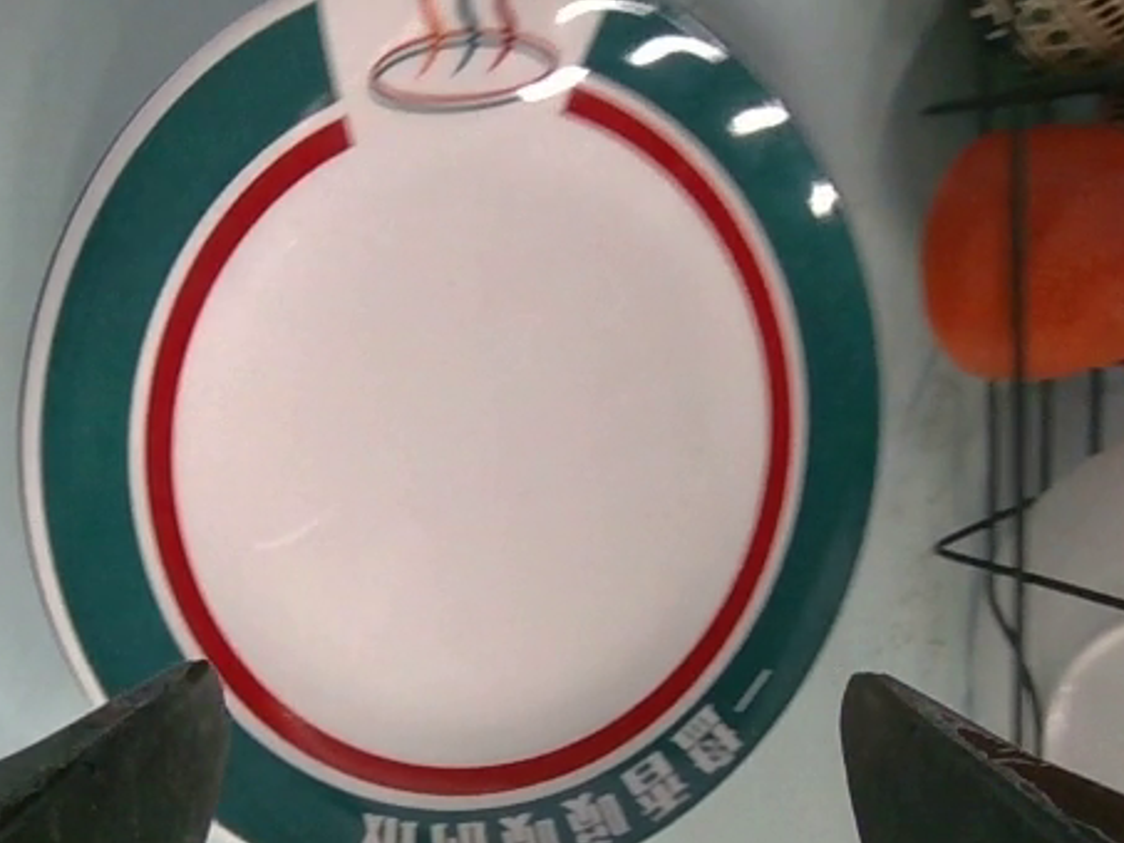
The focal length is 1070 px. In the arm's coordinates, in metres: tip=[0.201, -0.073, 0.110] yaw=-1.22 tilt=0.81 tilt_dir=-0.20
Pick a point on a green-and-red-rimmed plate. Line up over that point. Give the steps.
Green-and-red-rimmed plate: pixel (452, 442)
Going straight down, the gripper lands at: (331, 576)
Error right in the image: about 0.028 m
Error up in the image: about 0.027 m
Image right, in the arm's axes = (cos(yaw), sin(yaw)) = (cos(-1.22), sin(-1.22)) = (0.344, -0.939)
Image up, in the arm's axes = (-sin(yaw), cos(yaw)) = (0.939, 0.344)
Move = error right * image right + error up * image up = 0.028 * (0.344, -0.939) + 0.027 * (0.939, 0.344) = (0.035, -0.017) m
Goal = tip + move = (0.201, -0.073) + (0.035, -0.017) = (0.236, -0.090) m
Distance to move = sqrt(0.035^2 + (-0.017)^2) = 0.039 m
Lined up before moving (within 0.02 m)? 0.039 >= 0.02, so no
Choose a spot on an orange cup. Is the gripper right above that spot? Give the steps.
Orange cup: pixel (1073, 244)
Going straight down, the gripper lands at: (331, 576)
Error right in the image: about 0.164 m
Error up in the image: about 0.070 m
Image right, in the arm's axes = (cos(yaw), sin(yaw)) = (cos(-1.22), sin(-1.22)) = (0.344, -0.939)
Image up, in the arm's axes = (-sin(yaw), cos(yaw)) = (0.939, 0.344)
Move = error right * image right + error up * image up = 0.164 * (0.344, -0.939) + 0.070 * (0.939, 0.344) = (0.122, -0.130) m
Goal = tip + move = (0.201, -0.073) + (0.122, -0.130) = (0.323, -0.203) m
Distance to move = sqrt(0.122^2 + (-0.130)^2) = 0.178 m
Lined up (within 0.02 m)? 0.178 >= 0.02, so no
